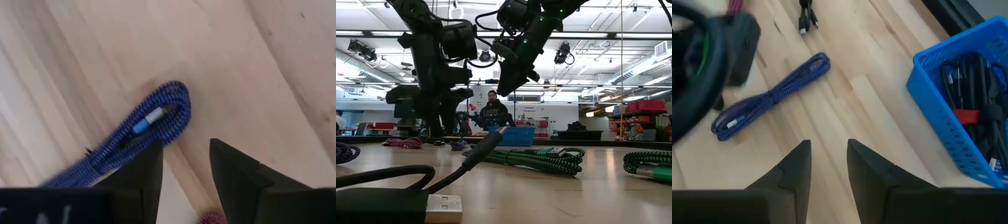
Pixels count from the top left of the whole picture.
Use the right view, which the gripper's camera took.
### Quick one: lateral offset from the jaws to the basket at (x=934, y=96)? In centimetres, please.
right by 11.2 centimetres

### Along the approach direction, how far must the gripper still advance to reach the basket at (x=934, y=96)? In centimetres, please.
around 9.8 centimetres

